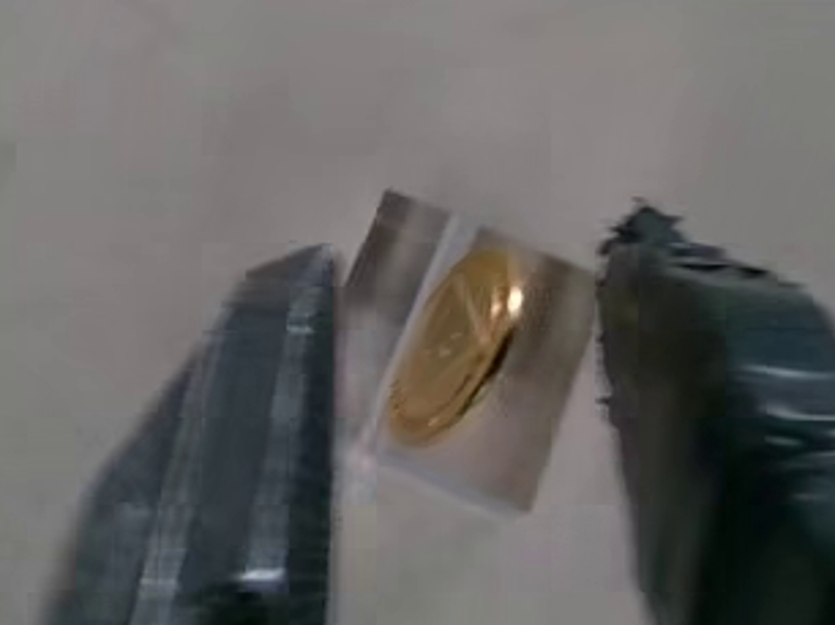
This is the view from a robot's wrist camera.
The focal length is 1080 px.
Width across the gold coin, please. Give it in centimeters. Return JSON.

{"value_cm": 1.0}

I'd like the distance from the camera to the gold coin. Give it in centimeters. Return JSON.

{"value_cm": 12.6}

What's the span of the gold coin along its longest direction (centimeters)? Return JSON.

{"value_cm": 2.6}

